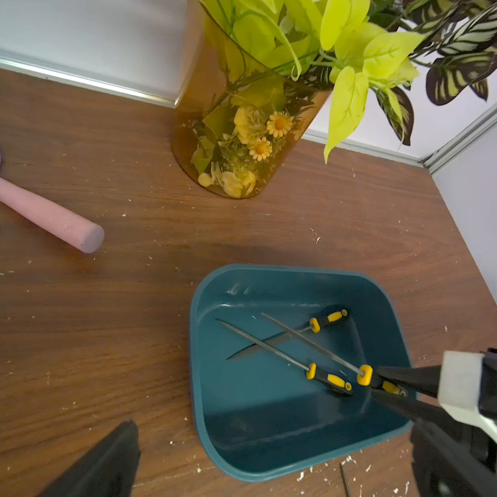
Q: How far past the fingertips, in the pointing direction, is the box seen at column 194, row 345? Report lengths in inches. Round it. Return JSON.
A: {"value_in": 4}
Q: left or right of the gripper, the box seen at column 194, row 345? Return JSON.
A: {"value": "left"}
